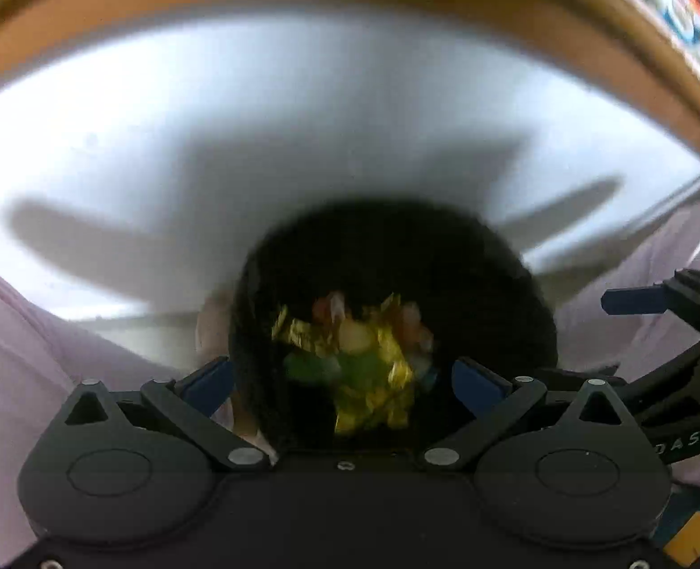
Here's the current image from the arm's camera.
(1) What depth would a depth sensor at the camera report for the spot at (323, 164)?
Options: 45 cm | 9 cm | 16 cm | 27 cm
Solution: 27 cm
(2) the spot at (147, 56) further than 30 cm from cam
Options: No | Yes
Solution: No
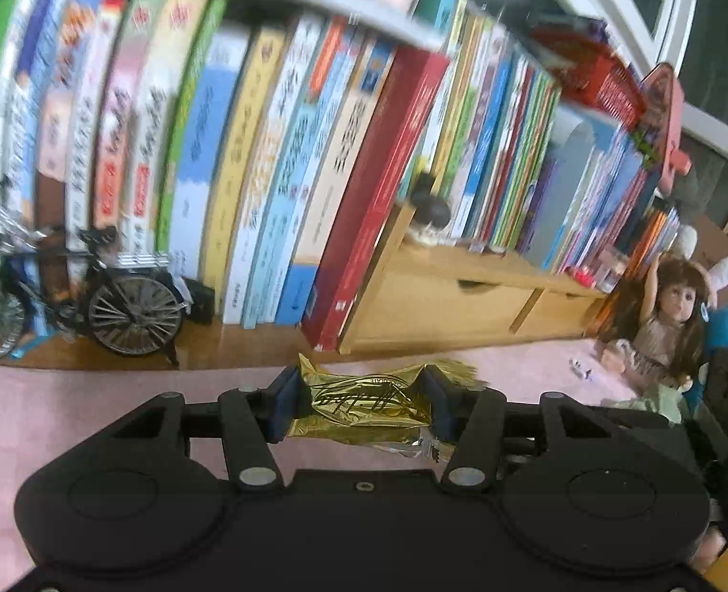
(3) What depth would a depth sensor at the camera report for the spot at (488, 376)?
Options: 57 cm | 99 cm | 33 cm | 171 cm
Solution: 33 cm
(4) the spot at (523, 286) further than 90 cm from cam
Options: No | Yes
Solution: No
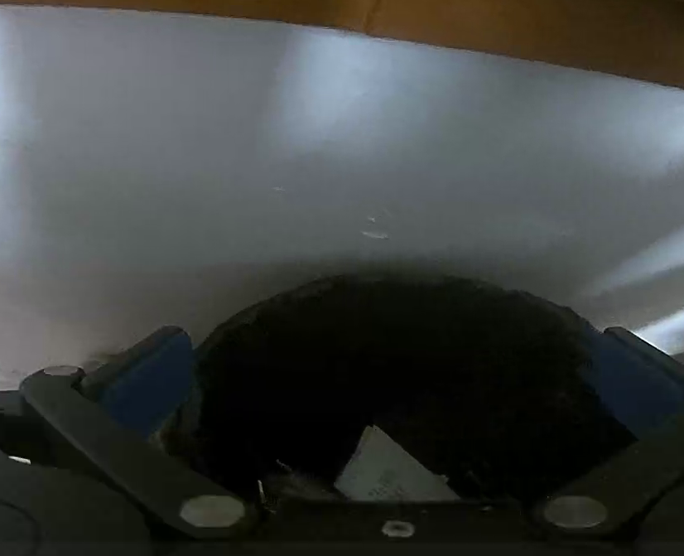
(5) What depth would a depth sensor at the camera report for the spot at (14, 155)?
Options: 9 cm | 6 cm | 13 cm | 20 cm
Solution: 20 cm
(6) the spot at (83, 64) further than 7 cm from cam
Options: No | Yes
Solution: Yes
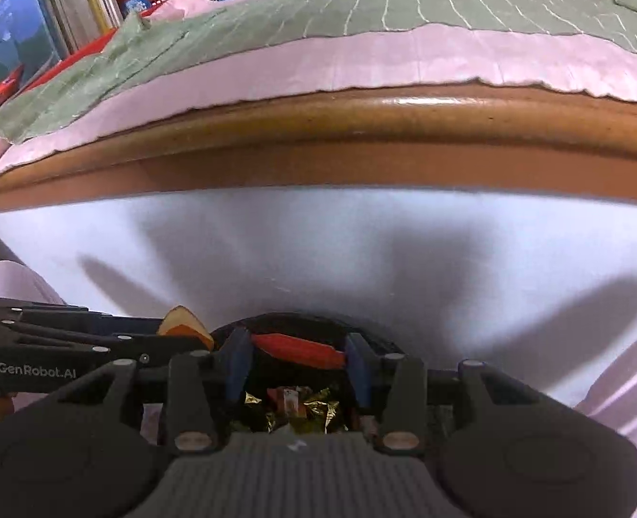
(7) What depth would a depth sensor at the camera report for the spot at (341, 188)?
Options: 8 cm | 4 cm | 14 cm | 24 cm
Solution: 24 cm
(8) the spot at (399, 379) further than 3 cm from cam
Options: No | Yes
Solution: Yes
